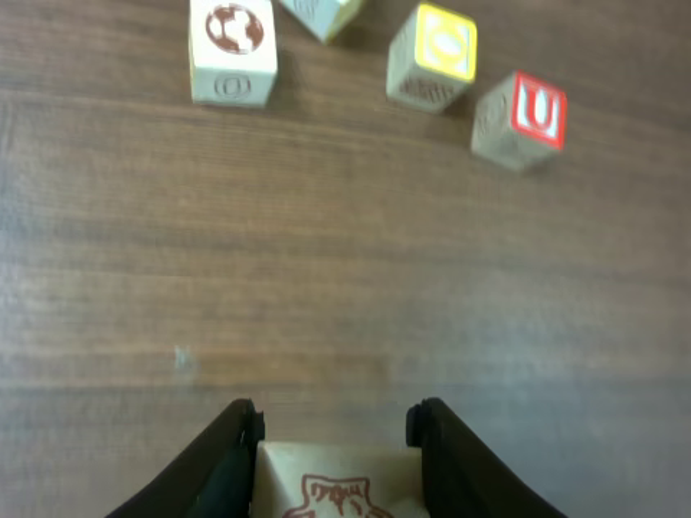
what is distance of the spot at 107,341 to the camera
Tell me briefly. 6.6 inches or so.
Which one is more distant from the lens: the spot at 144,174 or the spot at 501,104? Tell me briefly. The spot at 501,104 sits farther back.
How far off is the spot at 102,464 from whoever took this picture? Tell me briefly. About 6.3 inches.
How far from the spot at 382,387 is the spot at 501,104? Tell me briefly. That's roughly 5.5 inches.
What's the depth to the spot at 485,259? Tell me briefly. The depth is 9.0 inches.
